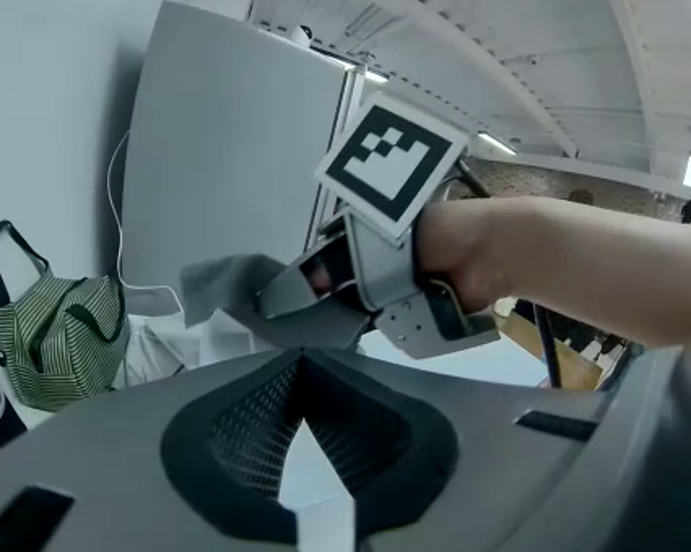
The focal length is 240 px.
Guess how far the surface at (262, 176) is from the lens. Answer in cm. Close to 58.4 cm.
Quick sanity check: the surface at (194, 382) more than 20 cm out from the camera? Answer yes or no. no
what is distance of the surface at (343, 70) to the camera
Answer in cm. 54.2 cm.
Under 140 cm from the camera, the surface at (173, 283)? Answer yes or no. yes
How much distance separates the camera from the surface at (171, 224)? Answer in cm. Depth: 52.3 cm.
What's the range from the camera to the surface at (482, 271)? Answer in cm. Estimated at 14.2 cm.
